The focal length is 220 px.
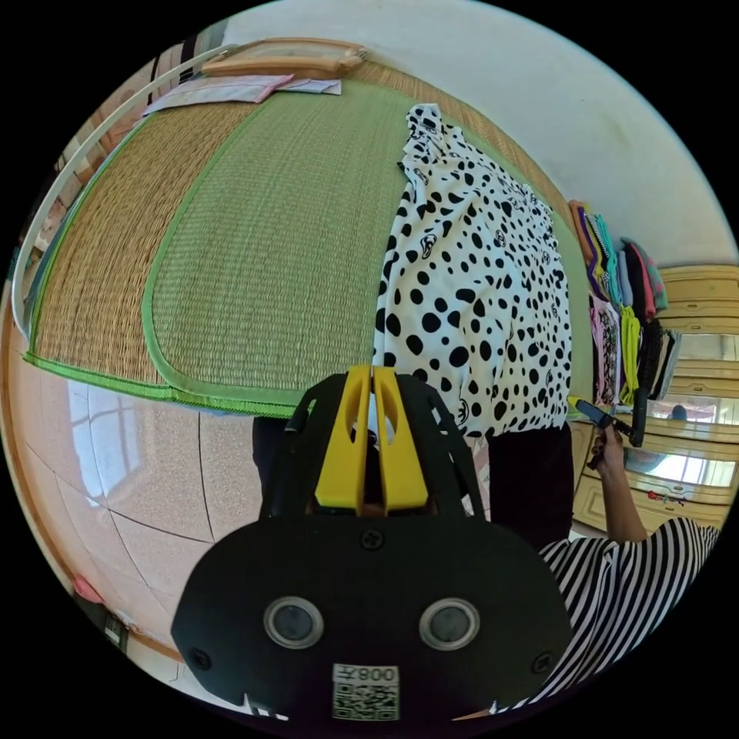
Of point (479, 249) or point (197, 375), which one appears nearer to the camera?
point (197, 375)

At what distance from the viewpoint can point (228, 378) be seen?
195 millimetres

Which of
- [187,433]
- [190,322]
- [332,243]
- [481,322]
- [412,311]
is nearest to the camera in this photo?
[190,322]

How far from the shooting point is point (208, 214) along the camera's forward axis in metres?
0.169

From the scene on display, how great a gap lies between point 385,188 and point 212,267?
0.272m

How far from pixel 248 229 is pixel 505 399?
1.520ft

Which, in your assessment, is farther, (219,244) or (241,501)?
(241,501)

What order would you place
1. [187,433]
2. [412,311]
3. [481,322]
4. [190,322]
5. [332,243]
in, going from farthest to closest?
[187,433], [481,322], [412,311], [332,243], [190,322]

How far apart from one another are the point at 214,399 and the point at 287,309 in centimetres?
12.6

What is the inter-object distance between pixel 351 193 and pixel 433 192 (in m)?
0.159

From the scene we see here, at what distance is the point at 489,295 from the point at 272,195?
1.234ft

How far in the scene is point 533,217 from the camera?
16.60 inches

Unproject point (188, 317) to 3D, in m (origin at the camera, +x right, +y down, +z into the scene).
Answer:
(-0.194, -0.063, 0.173)

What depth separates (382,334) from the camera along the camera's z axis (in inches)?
9.77

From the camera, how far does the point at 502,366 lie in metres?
0.336

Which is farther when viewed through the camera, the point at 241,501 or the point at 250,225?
the point at 241,501

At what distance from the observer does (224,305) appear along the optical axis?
0.628 ft

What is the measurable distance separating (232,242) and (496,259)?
1.438 ft

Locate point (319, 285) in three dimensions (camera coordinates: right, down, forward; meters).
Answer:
(-0.061, -0.105, 0.229)

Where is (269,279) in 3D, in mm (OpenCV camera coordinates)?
(-114, -108, 209)

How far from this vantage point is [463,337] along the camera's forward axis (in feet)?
0.953

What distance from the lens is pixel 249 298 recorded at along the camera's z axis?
20.1 cm

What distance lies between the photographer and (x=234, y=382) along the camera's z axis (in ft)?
0.648
